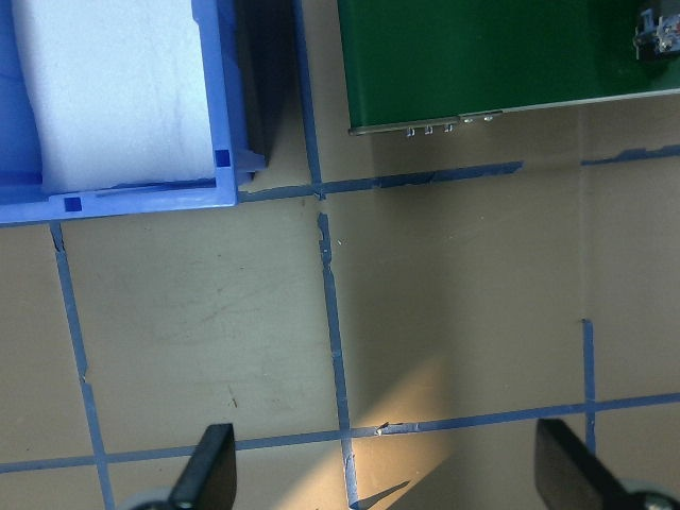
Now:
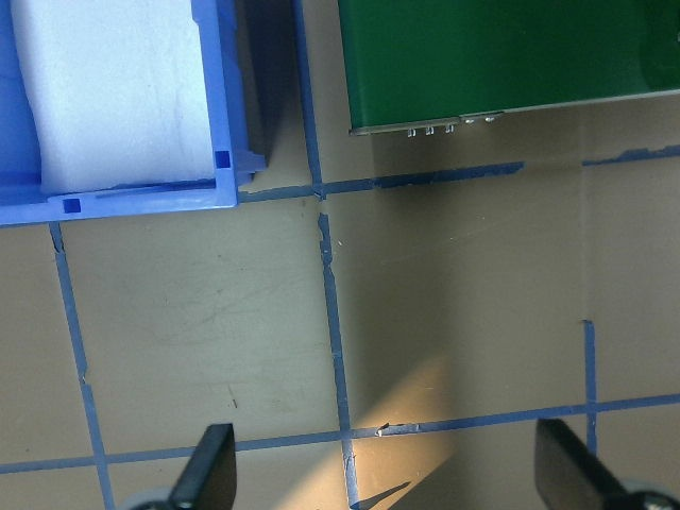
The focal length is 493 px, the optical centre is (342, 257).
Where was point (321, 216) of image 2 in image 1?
[320, 215]
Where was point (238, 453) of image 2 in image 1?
[238, 452]
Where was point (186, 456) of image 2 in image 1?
[186, 455]
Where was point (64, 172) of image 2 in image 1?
[64, 171]
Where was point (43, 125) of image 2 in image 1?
[43, 125]
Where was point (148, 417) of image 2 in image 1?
[148, 416]
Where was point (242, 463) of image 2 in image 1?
[242, 463]
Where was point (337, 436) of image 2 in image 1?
[336, 435]
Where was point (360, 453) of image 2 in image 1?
[360, 452]
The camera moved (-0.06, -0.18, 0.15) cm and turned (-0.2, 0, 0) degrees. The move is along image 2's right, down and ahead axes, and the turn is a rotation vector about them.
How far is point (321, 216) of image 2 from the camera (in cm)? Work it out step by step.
Same point in image 1: (320, 215)
Lens distortion: small
Without the rotation = (320, 215) rotated by (0.2, 0, 0) degrees = (320, 213)
Disparity in y = 213 - 216 = -3 px, too small to triangulate
Depth by eye ≈ 44.6 cm
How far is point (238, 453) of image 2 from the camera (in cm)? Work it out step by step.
Same point in image 1: (238, 452)
Lens distortion: small
Without the rotation = (238, 452) rotated by (0.2, 0, 0) degrees = (238, 450)
Disparity in y = 450 - 453 = -3 px, too small to triangulate
Depth by eye ≈ 48.5 cm
